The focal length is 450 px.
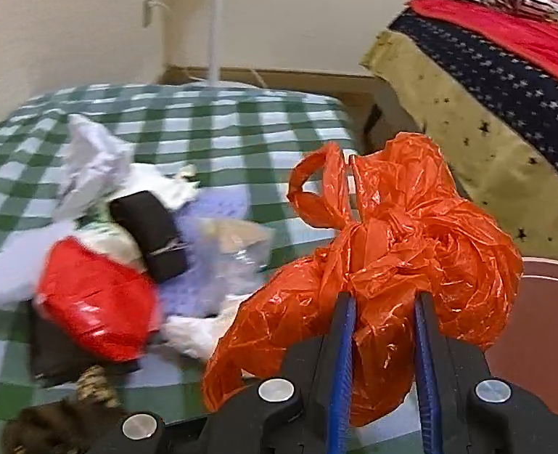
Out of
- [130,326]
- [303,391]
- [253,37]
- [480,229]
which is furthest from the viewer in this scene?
[253,37]

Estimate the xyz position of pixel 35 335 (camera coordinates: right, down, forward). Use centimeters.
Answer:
(-15.6, 6.8, 24.5)

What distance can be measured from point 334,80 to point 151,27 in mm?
707

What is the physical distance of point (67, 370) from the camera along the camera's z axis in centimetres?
23.0

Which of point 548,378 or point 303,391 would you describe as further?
point 548,378

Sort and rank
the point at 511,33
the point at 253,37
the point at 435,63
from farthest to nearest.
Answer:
the point at 253,37 → the point at 435,63 → the point at 511,33

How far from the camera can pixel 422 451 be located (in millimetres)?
192

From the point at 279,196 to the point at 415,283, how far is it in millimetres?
274

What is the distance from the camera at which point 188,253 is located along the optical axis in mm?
289

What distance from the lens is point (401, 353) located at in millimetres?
115

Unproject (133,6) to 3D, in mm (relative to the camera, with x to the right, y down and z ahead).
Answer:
(-427, -574, 1068)

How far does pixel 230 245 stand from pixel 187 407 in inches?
4.14

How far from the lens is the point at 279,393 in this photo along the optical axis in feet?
0.259

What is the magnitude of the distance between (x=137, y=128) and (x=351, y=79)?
1.252m

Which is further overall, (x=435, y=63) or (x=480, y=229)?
(x=435, y=63)

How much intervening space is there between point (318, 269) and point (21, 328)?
0.229 metres

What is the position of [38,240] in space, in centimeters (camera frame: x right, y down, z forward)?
(-17.3, 1.2, 28.5)

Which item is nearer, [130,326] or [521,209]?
[130,326]

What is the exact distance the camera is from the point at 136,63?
119.1cm

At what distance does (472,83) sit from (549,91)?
0.206 metres

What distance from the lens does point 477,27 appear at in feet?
2.151

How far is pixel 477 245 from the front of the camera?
0.441 ft

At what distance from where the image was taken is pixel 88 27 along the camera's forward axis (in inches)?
31.42
